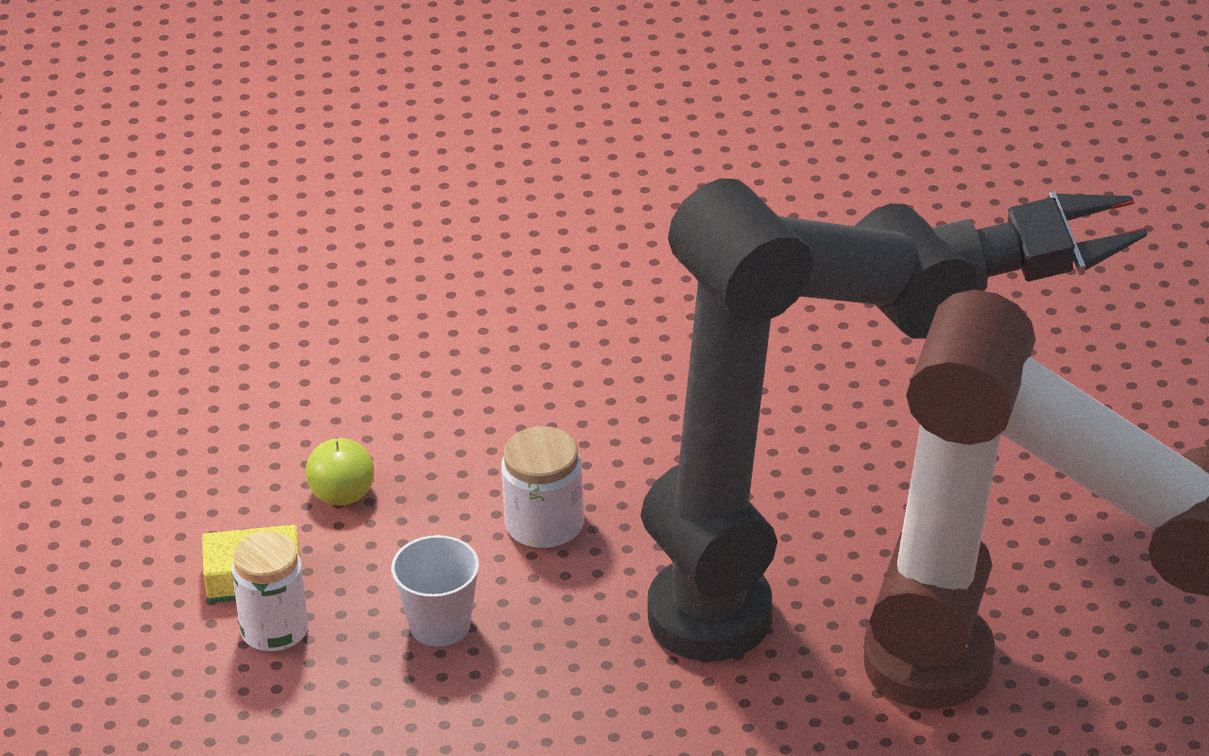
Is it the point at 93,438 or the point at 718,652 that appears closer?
the point at 718,652

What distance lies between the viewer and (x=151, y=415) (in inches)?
157.22

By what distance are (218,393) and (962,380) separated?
991mm

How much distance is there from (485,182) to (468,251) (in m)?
0.126

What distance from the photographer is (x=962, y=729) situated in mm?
3613

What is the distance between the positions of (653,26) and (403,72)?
0.308 meters

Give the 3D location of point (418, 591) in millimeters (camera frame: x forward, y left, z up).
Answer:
(3742, 186, -214)

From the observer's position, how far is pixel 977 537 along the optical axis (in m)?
3.531

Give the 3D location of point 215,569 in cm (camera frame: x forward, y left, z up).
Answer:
(375.3, 39.1, -19.2)

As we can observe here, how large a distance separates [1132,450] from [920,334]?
30.8cm

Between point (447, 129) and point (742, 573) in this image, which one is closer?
point (742, 573)

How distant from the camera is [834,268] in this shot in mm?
3516

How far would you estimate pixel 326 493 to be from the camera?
12.610 feet

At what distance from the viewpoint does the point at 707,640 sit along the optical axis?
12.038 ft

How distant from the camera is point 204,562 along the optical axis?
3761 mm

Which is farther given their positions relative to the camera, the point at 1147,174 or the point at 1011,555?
the point at 1147,174

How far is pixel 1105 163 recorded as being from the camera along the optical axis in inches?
168.23
